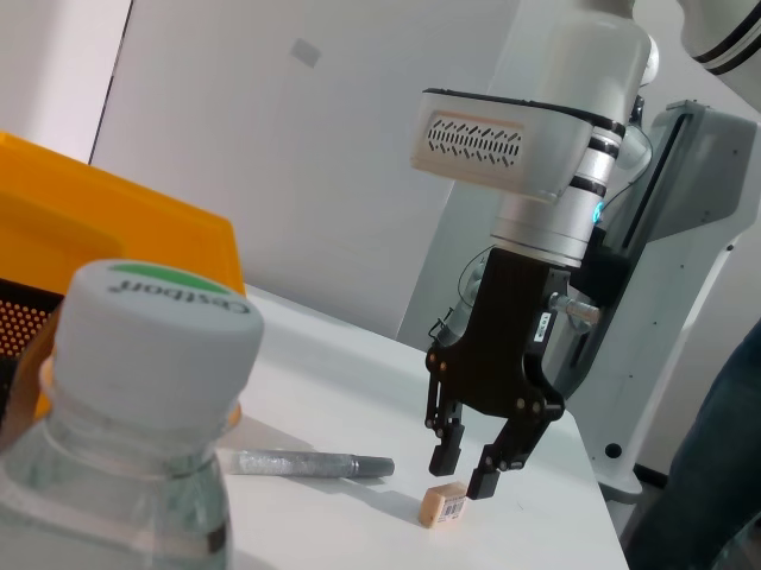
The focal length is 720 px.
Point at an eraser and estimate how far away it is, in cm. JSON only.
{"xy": [444, 504], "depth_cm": 43.5}
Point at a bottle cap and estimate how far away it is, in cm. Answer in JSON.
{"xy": [155, 328], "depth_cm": 10.7}
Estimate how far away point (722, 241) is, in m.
1.831
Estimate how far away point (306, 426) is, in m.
0.511
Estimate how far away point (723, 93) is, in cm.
224.6
